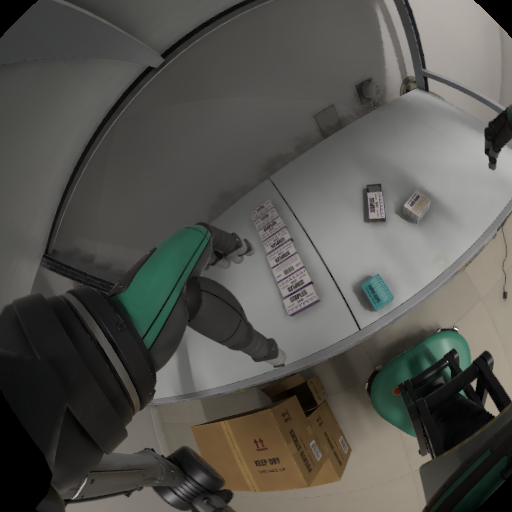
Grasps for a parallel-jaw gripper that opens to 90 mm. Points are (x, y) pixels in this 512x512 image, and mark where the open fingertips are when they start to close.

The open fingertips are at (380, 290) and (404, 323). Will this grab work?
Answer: No

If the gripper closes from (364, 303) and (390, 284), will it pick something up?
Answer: Yes

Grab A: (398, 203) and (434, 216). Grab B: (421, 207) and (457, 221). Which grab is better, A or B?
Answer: A

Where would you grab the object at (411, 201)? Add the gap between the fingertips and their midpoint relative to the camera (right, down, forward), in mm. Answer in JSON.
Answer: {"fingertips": [[405, 201], [427, 217]], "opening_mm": 61, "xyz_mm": [329, -96, 315]}

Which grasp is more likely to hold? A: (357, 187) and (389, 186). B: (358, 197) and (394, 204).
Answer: B

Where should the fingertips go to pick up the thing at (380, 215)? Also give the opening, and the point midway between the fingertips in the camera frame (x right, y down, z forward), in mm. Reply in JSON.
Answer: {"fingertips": [[363, 203], [388, 202]], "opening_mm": 58, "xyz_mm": [261, -115, 377]}

